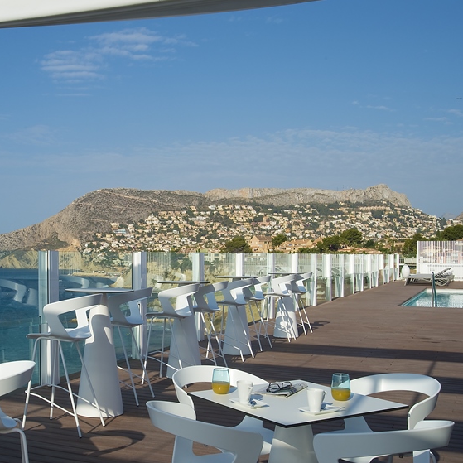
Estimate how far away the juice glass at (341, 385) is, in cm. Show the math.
Edges: (340, 373), (340, 401)
Real size ≈ 13.3 cm
Size in the image = 401 - 373 = 28 px
Focal length ≈ 710 px
Depth = focal length × real size / size in the image = 710 × 13.3 / 28 = 337.2 cm
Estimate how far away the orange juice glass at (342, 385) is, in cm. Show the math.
Edges: (341, 373), (341, 401)
Real size ≈ 13.3 cm
Size in the image = 401 - 373 = 28 px
Depth = focal length × real size / size in the image = 710 × 13.3 / 28 = 337.2 cm
